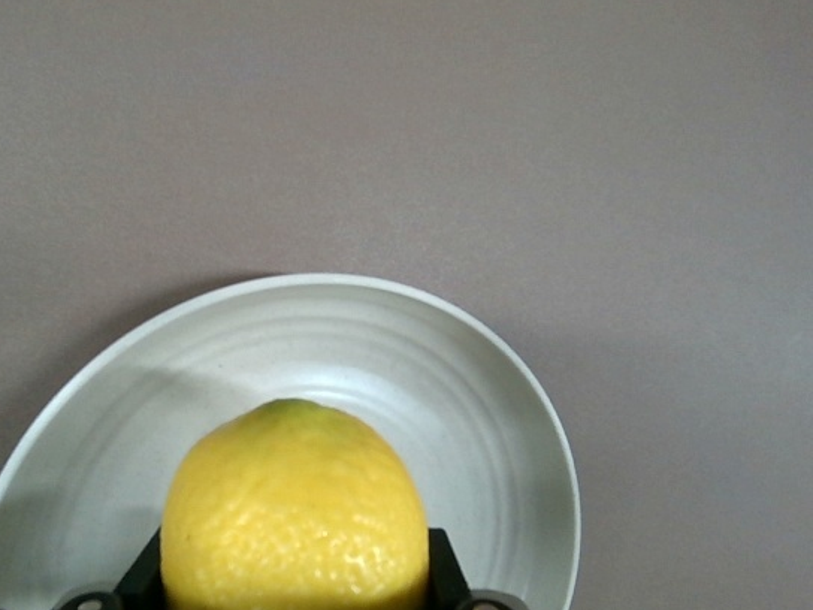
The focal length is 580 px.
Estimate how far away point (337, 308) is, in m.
0.18
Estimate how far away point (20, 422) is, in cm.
17.2
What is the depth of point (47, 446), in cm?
15.2
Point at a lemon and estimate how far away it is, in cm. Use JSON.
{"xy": [296, 527], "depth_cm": 11.6}
